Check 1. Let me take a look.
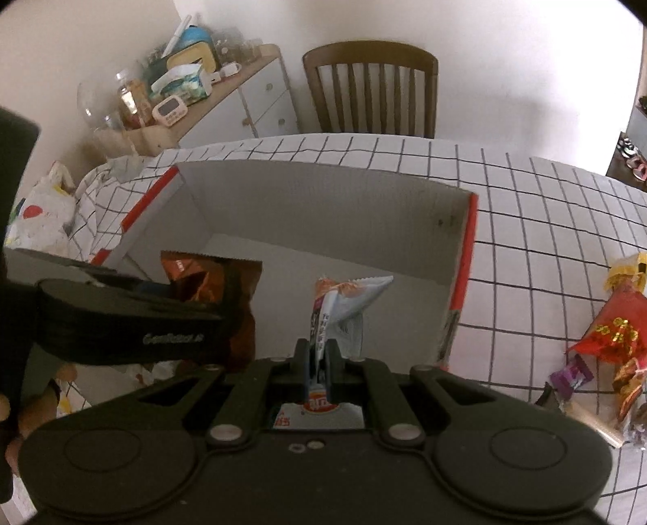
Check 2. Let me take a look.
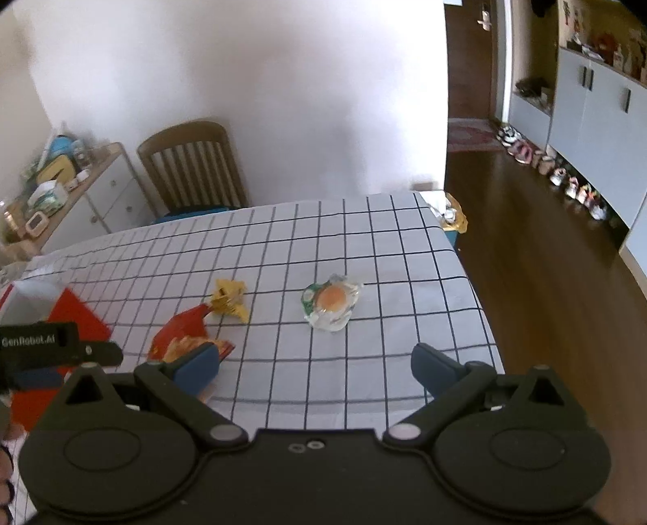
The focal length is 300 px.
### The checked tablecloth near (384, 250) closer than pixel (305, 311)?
No.

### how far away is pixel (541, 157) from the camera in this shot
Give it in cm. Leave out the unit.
167.6

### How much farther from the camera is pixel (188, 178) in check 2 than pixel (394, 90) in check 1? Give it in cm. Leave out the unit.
26.3

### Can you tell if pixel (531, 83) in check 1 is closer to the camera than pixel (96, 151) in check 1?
No.

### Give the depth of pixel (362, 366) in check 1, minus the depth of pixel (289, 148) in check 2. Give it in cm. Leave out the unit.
-95.3

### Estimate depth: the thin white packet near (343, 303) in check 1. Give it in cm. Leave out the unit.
12.4

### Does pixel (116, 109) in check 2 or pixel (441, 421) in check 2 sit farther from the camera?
pixel (116, 109) in check 2

